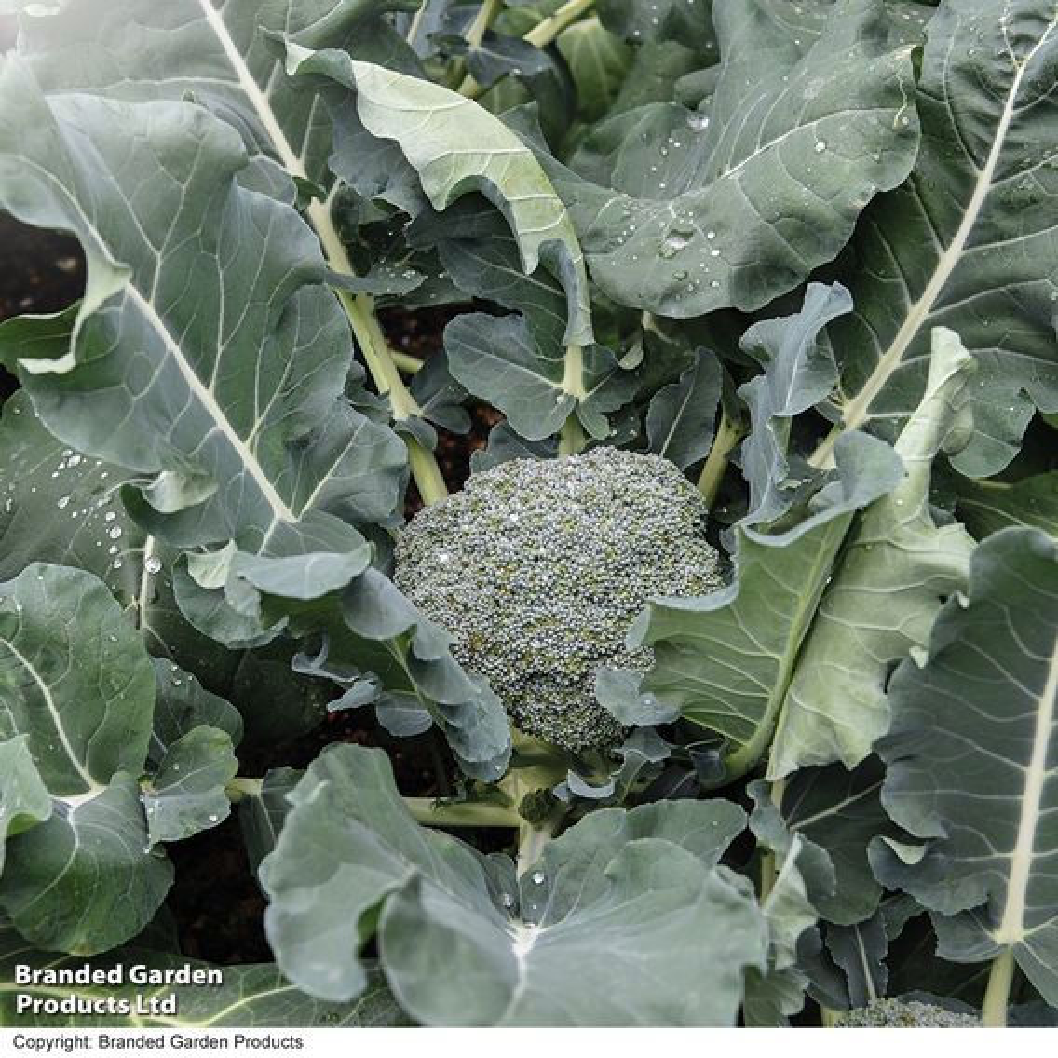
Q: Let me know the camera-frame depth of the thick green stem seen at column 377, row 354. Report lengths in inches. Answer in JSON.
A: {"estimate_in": 37.1}
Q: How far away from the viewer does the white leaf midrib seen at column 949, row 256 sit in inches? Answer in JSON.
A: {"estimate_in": 34.5}
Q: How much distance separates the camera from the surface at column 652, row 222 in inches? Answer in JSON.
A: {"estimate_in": 34.8}
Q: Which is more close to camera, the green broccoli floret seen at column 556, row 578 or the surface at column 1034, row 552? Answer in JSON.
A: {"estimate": "surface at column 1034, row 552"}
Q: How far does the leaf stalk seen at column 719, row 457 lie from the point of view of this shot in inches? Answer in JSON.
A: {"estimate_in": 36.9}
